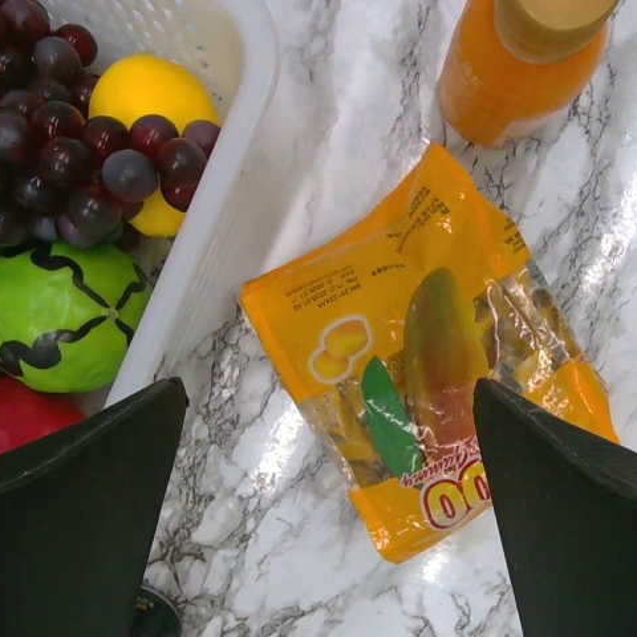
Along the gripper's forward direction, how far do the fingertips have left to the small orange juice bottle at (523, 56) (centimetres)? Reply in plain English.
Moving straight along its axis, the tool tip reaches the level of the small orange juice bottle at (523, 56) after 12.0 centimetres.
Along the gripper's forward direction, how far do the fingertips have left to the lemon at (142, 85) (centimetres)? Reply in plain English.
Moving straight along its axis, the tool tip reaches the level of the lemon at (142, 85) after 15.0 centimetres.
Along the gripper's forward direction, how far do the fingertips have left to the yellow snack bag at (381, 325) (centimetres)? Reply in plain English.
Moving straight along its axis, the tool tip reaches the level of the yellow snack bag at (381, 325) after 6.4 centimetres.
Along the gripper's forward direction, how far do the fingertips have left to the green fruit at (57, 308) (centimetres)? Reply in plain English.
Moving straight along its axis, the tool tip reaches the level of the green fruit at (57, 308) after 7.2 centimetres.
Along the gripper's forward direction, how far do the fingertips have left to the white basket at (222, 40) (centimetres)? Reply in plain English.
Moving straight along its axis, the tool tip reaches the level of the white basket at (222, 40) after 14.7 centimetres.
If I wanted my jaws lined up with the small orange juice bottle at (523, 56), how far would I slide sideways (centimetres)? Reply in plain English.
I need to move sideways to line up with the small orange juice bottle at (523, 56), and the move is 7.2 centimetres to the right.
